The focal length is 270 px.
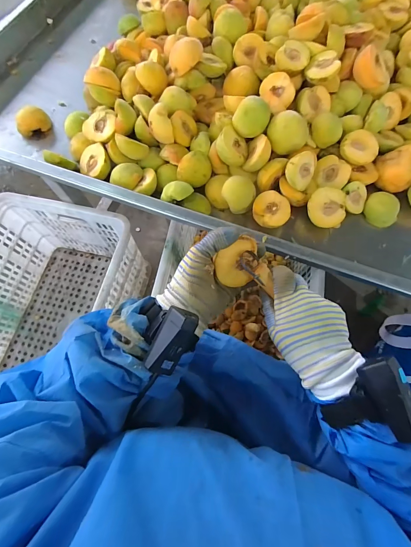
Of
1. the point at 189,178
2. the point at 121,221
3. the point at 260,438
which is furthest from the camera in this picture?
the point at 121,221

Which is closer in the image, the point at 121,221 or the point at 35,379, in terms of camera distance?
the point at 35,379

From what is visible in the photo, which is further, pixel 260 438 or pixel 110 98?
pixel 110 98

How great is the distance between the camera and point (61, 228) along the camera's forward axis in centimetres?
75.6

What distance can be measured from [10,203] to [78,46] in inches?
15.85

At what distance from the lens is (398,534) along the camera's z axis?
22.8cm

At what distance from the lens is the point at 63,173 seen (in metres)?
0.483

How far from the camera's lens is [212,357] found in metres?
0.387

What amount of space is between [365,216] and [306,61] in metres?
0.294

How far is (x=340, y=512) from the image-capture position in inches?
9.42

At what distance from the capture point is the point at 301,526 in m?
0.213

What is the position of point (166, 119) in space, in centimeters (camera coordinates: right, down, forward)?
(-6.6, -25.9, 45.6)

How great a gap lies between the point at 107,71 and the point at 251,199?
368 mm

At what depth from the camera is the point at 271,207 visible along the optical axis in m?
0.462

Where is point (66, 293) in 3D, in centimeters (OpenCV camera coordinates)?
(-42.0, 6.0, 83.6)

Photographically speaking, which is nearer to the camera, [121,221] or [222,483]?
[222,483]

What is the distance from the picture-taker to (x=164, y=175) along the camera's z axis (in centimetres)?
49.3

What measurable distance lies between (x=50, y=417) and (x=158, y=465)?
0.108 metres

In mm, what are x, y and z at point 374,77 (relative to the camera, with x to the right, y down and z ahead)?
(303, -352, 483)

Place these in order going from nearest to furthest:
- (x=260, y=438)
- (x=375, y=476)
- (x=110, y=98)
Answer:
1. (x=375, y=476)
2. (x=260, y=438)
3. (x=110, y=98)

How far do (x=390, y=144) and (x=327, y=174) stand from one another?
143mm

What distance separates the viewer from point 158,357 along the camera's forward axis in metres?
0.282

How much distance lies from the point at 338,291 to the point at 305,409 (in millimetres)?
615
